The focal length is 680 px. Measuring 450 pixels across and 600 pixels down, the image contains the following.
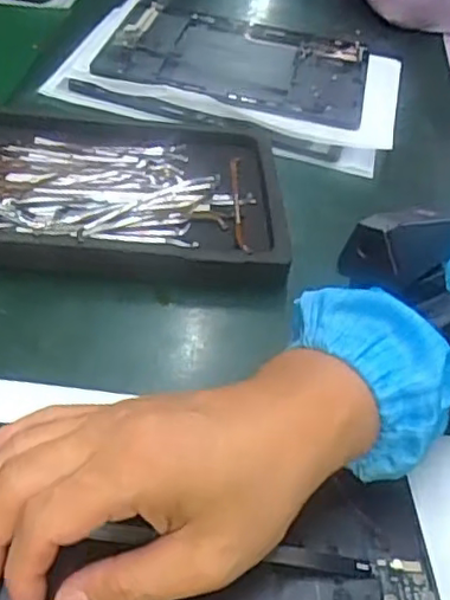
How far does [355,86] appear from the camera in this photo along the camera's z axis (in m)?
0.626

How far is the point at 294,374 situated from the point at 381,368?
0.127ft

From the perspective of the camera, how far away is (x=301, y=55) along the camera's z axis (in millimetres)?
663

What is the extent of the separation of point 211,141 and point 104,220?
13.9 cm

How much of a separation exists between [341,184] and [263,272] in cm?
15.6

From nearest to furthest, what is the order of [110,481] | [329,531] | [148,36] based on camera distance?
[110,481] < [329,531] < [148,36]

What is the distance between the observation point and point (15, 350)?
14.70 inches

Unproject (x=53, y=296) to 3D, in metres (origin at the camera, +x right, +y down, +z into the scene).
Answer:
(-0.103, -0.002, 0.407)

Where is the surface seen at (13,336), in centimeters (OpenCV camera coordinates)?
(-12.1, 2.1, 38.2)

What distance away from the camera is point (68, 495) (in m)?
0.250

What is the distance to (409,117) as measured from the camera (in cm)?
63.9

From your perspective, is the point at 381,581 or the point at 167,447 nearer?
the point at 167,447

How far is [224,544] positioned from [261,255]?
20.6 cm

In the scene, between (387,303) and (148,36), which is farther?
(148,36)

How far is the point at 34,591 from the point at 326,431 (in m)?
0.134

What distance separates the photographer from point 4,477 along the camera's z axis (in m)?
0.265

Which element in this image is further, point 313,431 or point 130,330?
point 130,330

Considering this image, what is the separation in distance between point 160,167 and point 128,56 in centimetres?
17.8

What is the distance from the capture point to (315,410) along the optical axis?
296 millimetres

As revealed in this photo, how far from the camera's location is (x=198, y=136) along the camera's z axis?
1.753 ft

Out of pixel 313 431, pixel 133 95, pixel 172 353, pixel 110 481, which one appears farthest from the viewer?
pixel 133 95

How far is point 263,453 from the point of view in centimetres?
27.7

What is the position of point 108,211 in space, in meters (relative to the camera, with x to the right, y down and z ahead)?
(-0.076, -0.058, 0.442)
